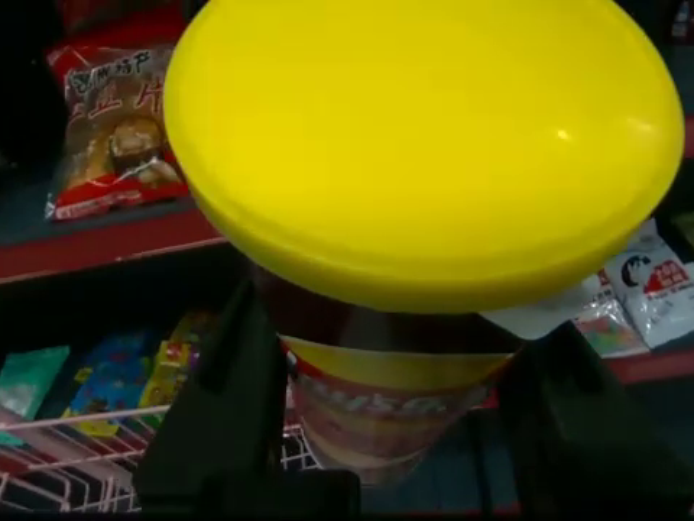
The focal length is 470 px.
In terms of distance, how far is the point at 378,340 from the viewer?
0.209 ft

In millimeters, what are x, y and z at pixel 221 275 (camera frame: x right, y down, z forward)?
(-258, 33, 973)

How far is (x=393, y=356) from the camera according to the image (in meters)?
0.07

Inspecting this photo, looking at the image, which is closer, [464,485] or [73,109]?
[73,109]

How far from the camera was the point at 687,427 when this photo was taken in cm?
101.2

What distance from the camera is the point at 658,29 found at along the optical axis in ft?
1.97

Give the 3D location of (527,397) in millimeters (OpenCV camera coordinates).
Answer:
(32, 24, 81)

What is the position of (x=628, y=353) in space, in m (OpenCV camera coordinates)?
(0.443, 0.148, 0.728)

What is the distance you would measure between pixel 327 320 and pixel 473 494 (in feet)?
3.65

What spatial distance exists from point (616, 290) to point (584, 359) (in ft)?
2.73

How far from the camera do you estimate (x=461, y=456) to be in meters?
1.07

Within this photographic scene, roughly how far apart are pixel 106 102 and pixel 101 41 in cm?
9.8

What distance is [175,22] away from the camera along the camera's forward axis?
1.966 ft

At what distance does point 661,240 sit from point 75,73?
958 millimetres

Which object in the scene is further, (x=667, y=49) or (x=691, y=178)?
(x=691, y=178)

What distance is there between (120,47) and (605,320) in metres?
0.81

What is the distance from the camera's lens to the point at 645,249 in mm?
830

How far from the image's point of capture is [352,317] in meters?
0.06

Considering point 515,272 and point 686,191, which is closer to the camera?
point 515,272

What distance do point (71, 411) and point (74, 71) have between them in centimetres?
59.3

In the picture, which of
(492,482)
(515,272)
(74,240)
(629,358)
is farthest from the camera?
(492,482)

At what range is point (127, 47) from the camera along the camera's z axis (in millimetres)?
588

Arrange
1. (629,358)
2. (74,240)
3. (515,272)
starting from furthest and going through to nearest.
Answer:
(629,358) > (74,240) > (515,272)
